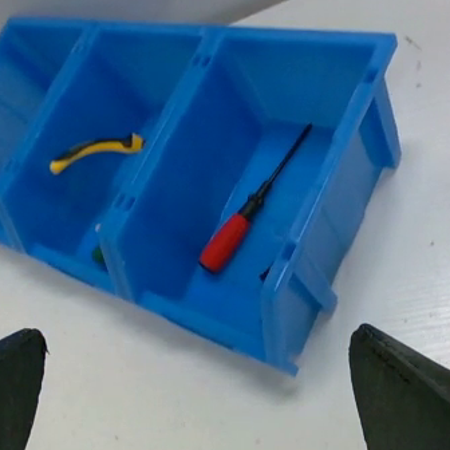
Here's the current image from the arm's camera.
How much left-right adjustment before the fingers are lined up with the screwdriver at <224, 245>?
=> Right 0.016 m.
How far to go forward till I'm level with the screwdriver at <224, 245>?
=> About 0.228 m.
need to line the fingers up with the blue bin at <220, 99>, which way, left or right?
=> Right.
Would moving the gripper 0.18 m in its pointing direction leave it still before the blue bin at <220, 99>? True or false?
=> True.
